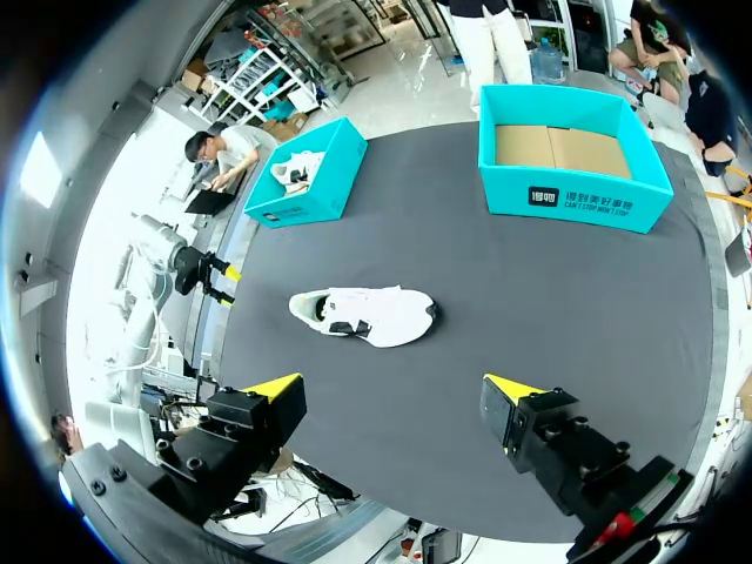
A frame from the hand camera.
Q: Checking: how far is the shoe seen at (388, 317) from my camera right now? Roughly is fine. Spell it out.
A: forty-six centimetres
Q: Is the breadth of the shoe seen at (388, 317) smaller than 4.9 centimetres?
A: no
